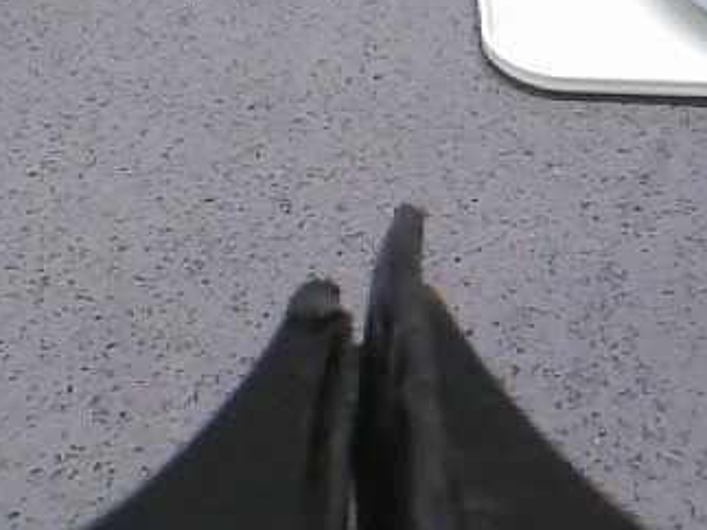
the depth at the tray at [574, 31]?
476 millimetres

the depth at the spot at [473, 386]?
98 millimetres

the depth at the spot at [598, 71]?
452 millimetres

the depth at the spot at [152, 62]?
458 millimetres

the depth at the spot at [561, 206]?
395 millimetres

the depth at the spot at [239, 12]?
488 millimetres

